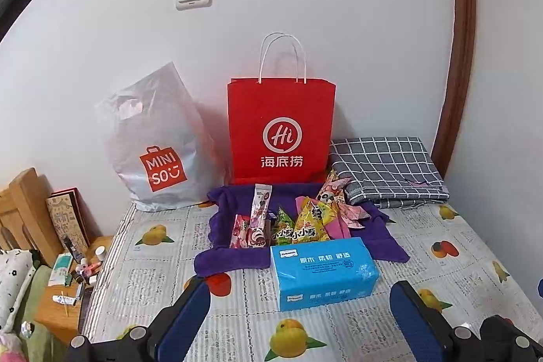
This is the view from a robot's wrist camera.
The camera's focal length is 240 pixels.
Measured in real life, the narrower of the grey checked cloth located at x=394, y=171 and the blue tissue box located at x=314, y=274 is the blue tissue box.
The way the grey checked cloth located at x=394, y=171 must go, vertically in the frame, to land at the blue tissue box located at x=314, y=274 is down.
toward the blue tissue box located at x=314, y=274, the camera-relative depth direction for the purple towel located at x=233, y=200: closer
